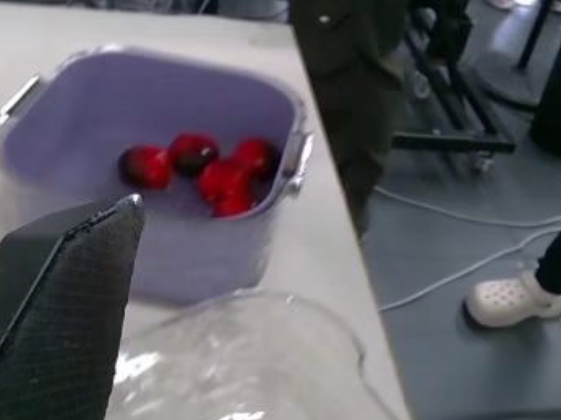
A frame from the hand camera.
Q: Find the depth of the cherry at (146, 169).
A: 389 mm
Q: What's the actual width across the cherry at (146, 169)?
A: 32 mm
